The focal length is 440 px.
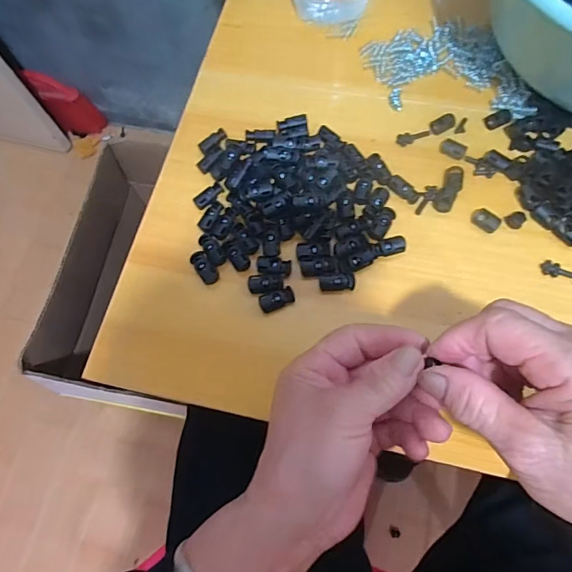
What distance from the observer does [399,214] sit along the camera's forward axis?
35.7 cm

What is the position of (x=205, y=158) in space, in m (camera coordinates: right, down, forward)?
(-0.069, -0.110, 0.382)

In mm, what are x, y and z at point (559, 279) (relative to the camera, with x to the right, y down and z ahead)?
(207, -5, 335)

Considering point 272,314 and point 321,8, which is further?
point 321,8

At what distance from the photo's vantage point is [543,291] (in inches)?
13.12

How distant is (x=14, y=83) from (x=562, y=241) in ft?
3.368

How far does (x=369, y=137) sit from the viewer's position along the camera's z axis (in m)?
0.388

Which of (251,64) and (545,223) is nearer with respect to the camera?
(545,223)

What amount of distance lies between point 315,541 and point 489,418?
0.098m

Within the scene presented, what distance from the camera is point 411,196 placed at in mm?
362

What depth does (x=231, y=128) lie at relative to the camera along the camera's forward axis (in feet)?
1.295

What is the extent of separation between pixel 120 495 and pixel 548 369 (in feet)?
2.493

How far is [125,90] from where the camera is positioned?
3.194 feet

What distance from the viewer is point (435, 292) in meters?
0.335

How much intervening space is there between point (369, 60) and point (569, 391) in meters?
0.353

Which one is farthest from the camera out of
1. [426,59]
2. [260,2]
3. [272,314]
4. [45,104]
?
[45,104]

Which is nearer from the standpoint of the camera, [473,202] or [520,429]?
[520,429]

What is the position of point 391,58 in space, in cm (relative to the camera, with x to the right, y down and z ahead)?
(9.9, -21.4, 41.8)

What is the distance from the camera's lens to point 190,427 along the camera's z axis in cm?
42.3

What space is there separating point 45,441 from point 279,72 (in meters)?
0.741

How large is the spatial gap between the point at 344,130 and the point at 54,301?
1.452ft

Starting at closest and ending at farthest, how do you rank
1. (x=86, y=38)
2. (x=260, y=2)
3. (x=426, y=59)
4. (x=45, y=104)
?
(x=426, y=59)
(x=260, y=2)
(x=86, y=38)
(x=45, y=104)

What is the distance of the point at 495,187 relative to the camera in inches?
14.43
